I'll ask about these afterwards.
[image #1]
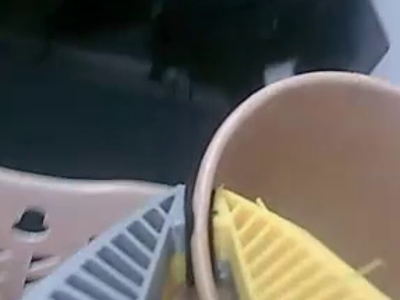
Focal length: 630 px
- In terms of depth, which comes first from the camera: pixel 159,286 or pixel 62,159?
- pixel 159,286
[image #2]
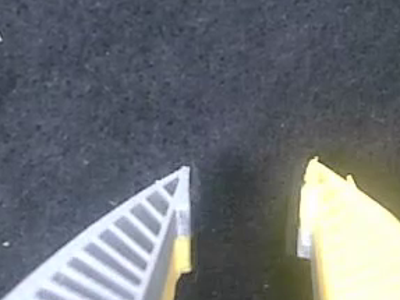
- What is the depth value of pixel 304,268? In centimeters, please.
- around 13.7 cm
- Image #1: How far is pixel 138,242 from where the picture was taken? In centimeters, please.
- around 10.8 cm
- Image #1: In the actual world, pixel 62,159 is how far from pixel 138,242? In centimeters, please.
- around 30.7 cm
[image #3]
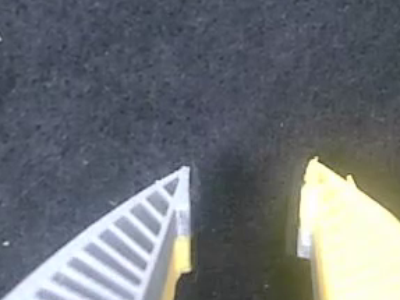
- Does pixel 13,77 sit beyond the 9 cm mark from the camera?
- yes
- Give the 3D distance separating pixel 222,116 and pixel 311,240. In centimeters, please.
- around 3.5 cm
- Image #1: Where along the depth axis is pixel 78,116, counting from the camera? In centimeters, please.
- around 43.1 cm
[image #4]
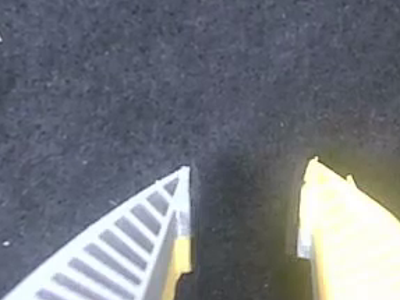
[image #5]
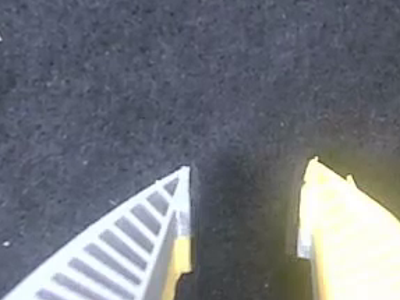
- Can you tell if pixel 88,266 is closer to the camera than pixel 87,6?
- yes
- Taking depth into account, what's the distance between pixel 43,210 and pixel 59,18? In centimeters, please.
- around 3.9 cm
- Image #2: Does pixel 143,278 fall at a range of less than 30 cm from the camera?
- yes
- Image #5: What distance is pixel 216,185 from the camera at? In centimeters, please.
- around 13.5 cm
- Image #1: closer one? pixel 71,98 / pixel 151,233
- pixel 151,233
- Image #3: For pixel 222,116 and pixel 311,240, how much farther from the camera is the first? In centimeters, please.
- around 2.2 cm
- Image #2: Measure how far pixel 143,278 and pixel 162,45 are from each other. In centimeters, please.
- around 5.1 cm
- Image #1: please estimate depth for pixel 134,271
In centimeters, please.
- around 10.1 cm
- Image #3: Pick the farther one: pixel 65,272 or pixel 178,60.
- pixel 178,60
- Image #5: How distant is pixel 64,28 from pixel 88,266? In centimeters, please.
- around 5.1 cm
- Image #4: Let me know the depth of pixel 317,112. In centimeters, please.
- around 13.4 cm
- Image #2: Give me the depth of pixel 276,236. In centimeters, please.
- around 13.6 cm
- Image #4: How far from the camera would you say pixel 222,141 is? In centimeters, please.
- around 13.4 cm
